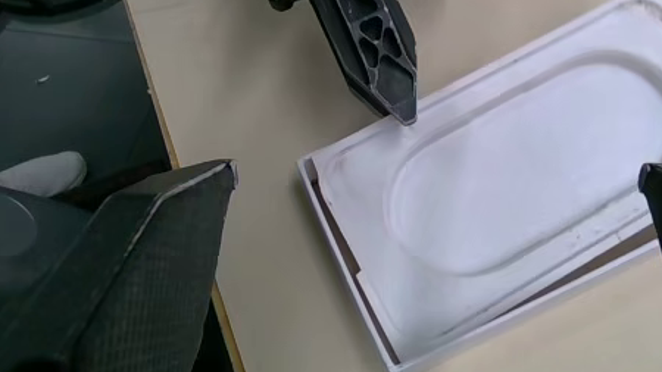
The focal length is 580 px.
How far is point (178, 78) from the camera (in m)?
0.305
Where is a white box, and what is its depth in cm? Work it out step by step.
Pixel: (364, 290)
Opposite edges: (486, 65), (596, 279)
Size in pixels = √((596 - 486)² + (279 - 65)²) = 241 px
Physical size ≈ 9.6 cm
Distance from the camera = focal length × physical size / size in pixels = 580 × 9.6 / 241 = 23.1 cm
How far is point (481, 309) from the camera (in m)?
0.217
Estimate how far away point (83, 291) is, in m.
0.057
